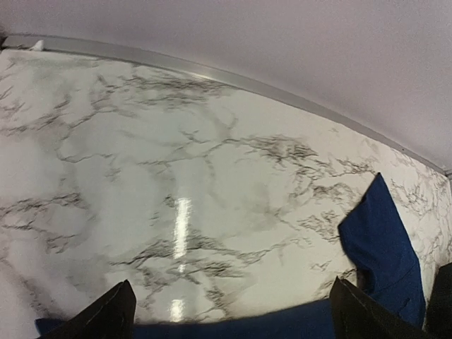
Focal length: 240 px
What's the along-axis gap between the gripper tips and the navy cloth at <374, 236>? Measure in m. Roughly is fine. Answer in a sentence.

The forward distance from the fingertips along the tool axis to the navy cloth at <374, 236> is 0.18 m.

Is the target, the navy cloth at <374, 236>, left or right of where the fingers are? Answer in a sentence.

Measured against the claw, the navy cloth at <374, 236> lies right.

